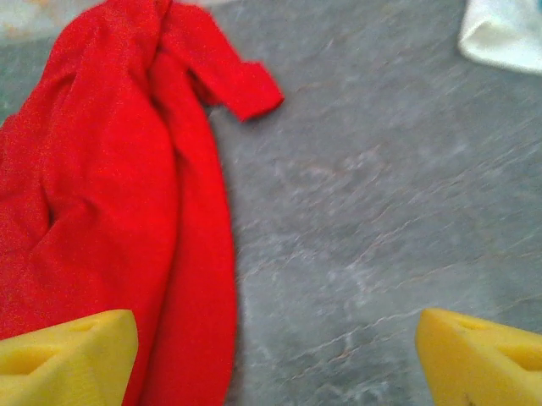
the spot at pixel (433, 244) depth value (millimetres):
217
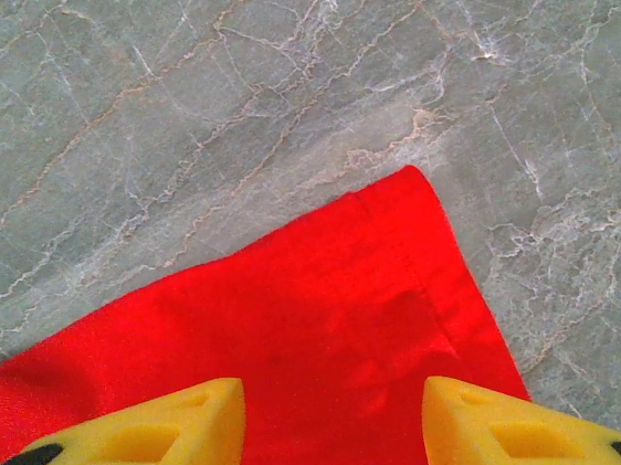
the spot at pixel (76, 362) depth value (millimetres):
126
